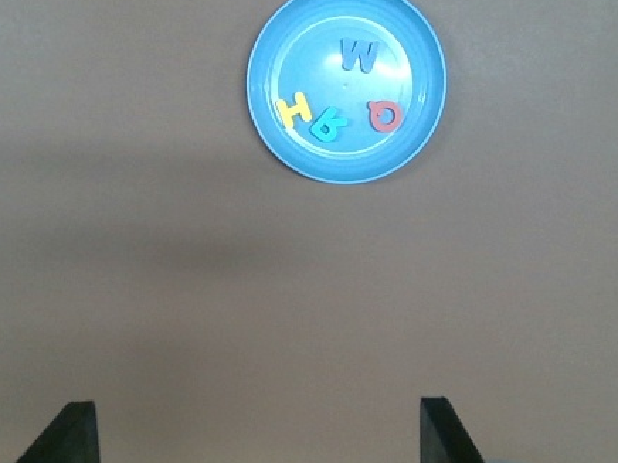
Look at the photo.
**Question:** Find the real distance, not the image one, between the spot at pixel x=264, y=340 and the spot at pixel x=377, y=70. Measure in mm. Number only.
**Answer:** 324

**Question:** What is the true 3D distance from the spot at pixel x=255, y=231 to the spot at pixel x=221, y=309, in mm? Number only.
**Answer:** 100

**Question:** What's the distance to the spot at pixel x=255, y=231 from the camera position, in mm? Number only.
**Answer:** 603

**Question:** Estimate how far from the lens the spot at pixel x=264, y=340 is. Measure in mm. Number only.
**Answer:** 634

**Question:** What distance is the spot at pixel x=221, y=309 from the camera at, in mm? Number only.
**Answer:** 626

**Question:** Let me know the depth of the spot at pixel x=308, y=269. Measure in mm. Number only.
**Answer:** 612

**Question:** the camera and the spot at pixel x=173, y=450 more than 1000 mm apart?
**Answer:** nope

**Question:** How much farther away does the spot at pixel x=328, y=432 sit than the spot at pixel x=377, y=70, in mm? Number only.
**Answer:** 107

